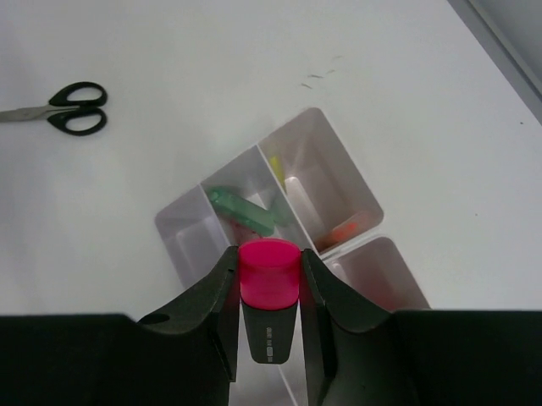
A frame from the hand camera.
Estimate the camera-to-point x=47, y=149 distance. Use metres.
Approximately 0.353 metres.
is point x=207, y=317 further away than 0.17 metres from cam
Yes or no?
No
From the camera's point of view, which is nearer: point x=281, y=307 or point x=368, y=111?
Should be point x=281, y=307.
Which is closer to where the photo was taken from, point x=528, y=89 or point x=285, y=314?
Point x=285, y=314 is the nearer one.
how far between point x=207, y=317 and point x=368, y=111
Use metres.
Close to 0.359 metres.
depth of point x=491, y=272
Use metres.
Roughly 0.341 metres from the viewpoint.
